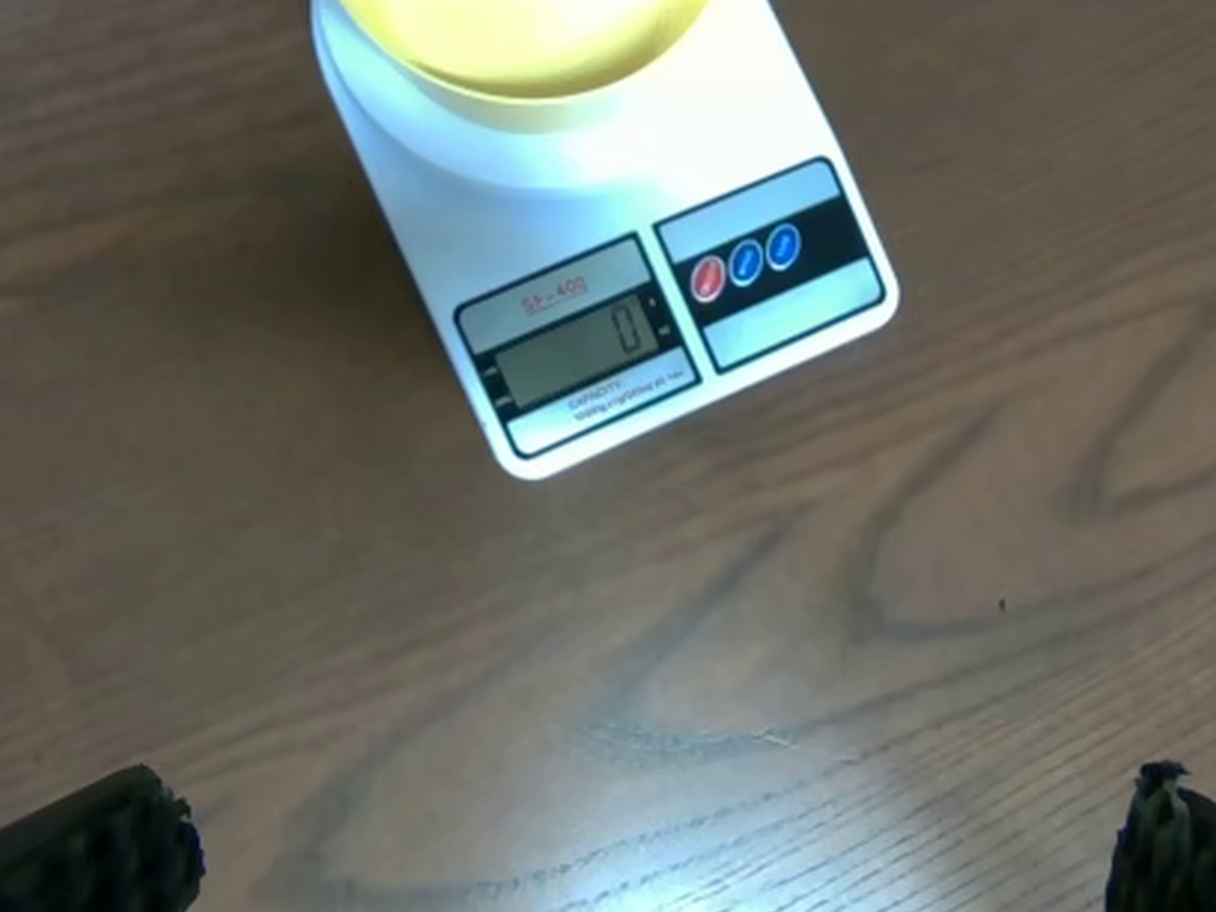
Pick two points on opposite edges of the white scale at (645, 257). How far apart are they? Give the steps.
Real span ≈ 15.0 cm
Edges: (401, 242), (798, 64)
Span in the image = √((798 − 401)² + (242 − 64)²) = 435 px
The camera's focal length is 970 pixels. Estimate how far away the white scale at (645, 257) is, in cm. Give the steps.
Depth = focal length × real span ÷ span in the image = 970 × 15.0 ÷ 435 = 33.4 cm
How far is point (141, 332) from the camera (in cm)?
32.7
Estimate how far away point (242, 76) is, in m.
0.34
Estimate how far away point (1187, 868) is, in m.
0.08
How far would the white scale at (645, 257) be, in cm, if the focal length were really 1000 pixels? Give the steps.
Depth = focal length × real span ÷ span in the image = 1000 × 15.0 ÷ 435 = 34.5 cm
